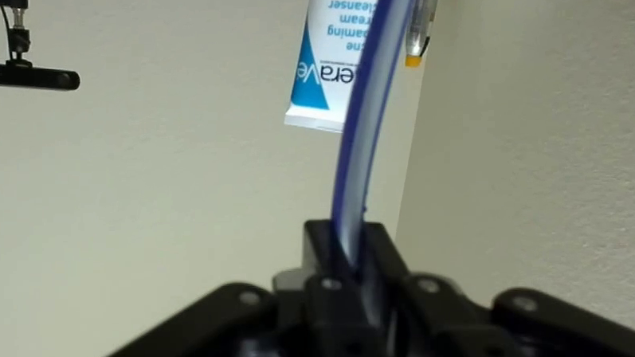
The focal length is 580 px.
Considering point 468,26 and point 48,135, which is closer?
point 468,26

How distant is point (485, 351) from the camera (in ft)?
0.330

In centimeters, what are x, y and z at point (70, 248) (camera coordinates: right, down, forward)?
(-72.8, 20.6, 164.8)

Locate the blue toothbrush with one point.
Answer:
(376, 62)

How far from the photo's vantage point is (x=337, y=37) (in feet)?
1.215

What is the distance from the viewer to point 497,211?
3.618ft

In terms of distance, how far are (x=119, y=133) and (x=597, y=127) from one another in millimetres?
1205

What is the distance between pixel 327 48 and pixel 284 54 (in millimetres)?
1252

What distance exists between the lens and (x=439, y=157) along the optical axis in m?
1.417

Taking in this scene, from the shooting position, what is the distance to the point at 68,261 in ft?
5.426

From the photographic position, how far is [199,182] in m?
1.636

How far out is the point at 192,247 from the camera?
1663 millimetres

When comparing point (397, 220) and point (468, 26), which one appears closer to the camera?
point (468, 26)

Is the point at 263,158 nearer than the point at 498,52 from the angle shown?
No

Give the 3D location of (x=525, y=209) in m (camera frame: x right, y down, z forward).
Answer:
(0.338, 0.051, 1.010)

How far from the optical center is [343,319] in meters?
0.112

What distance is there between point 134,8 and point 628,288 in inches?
52.21

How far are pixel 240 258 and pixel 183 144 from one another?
366 millimetres
